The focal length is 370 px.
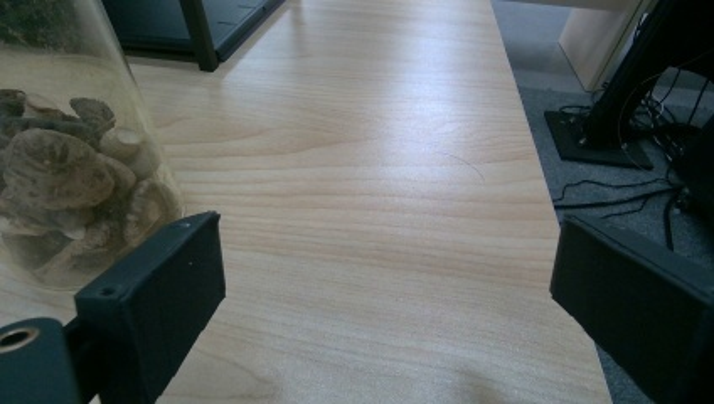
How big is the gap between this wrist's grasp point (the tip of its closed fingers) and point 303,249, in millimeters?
49

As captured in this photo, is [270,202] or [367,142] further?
[367,142]

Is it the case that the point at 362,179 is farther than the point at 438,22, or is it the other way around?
the point at 438,22

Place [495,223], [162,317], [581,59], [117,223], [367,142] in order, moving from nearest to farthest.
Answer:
1. [162,317]
2. [117,223]
3. [495,223]
4. [367,142]
5. [581,59]

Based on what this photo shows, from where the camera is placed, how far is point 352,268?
0.143 meters

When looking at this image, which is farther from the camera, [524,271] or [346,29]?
[346,29]

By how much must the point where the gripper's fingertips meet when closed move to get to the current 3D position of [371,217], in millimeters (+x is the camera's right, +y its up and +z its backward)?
(-2, -1, -50)

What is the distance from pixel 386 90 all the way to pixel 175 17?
18.5 centimetres

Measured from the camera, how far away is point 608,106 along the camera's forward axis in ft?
3.998

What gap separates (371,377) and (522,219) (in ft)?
0.320

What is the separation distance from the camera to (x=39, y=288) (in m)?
0.133

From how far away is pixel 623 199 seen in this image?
1.140m

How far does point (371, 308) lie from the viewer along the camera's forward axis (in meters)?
0.132

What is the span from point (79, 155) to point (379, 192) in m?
0.114

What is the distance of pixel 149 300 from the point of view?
0.063 m

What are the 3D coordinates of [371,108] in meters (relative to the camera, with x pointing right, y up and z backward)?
(0.009, 0.057, -0.224)

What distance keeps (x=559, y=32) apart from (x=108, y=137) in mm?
2504

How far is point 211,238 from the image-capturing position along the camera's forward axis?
87mm

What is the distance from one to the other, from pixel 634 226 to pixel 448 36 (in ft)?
3.538

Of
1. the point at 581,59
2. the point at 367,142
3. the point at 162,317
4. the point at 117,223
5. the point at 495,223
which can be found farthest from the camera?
the point at 581,59

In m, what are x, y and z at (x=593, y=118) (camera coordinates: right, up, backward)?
(0.832, 0.291, -1.274)

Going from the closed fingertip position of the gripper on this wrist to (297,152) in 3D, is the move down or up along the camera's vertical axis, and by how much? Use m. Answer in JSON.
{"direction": "up", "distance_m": 0.032}

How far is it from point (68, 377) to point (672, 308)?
0.093m

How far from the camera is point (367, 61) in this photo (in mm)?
269

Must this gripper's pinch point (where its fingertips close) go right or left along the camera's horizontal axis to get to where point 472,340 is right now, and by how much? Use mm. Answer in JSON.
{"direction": "right", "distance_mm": 31}

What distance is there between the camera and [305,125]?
0.210 m

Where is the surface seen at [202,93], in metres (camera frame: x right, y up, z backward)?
(-0.097, 0.069, -0.231)
